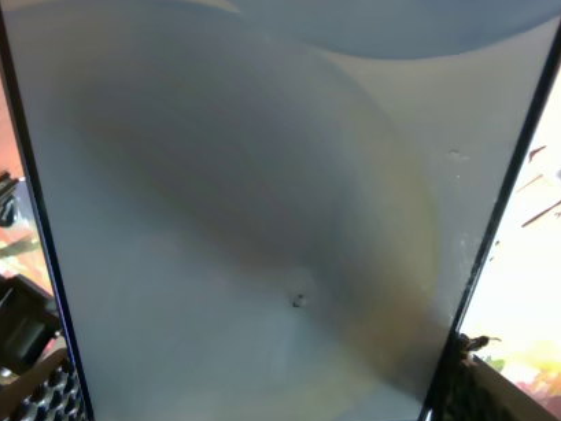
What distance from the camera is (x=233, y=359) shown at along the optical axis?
3.23 inches

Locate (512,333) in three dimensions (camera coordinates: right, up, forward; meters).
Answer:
(0.579, -0.311, 1.166)

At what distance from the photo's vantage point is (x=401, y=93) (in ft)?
0.203

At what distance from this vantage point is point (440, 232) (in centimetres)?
7.3

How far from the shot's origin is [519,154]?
0.226ft

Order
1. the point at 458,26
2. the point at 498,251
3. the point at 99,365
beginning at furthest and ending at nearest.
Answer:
the point at 498,251, the point at 99,365, the point at 458,26

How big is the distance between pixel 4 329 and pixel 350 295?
43.9 centimetres

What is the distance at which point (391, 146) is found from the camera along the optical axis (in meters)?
0.065

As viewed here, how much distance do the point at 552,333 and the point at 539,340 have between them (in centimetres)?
3.6

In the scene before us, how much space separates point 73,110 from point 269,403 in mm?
65

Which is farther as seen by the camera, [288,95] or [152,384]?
[152,384]

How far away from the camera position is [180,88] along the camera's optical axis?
2.33 inches

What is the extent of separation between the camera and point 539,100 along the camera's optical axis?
6.6 centimetres

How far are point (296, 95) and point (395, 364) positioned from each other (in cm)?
5.5

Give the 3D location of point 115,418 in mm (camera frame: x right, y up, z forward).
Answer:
(-34, -43, 88)

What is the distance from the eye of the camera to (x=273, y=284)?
0.245ft

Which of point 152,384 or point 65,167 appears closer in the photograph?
point 65,167

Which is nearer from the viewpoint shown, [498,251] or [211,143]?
[211,143]

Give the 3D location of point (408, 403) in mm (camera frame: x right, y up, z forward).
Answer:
(25, -39, 92)

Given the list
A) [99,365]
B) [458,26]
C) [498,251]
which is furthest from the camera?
[498,251]

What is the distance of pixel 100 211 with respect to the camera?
6.6 cm

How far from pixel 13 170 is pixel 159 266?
58.3cm

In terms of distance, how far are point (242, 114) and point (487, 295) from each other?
1.175 m
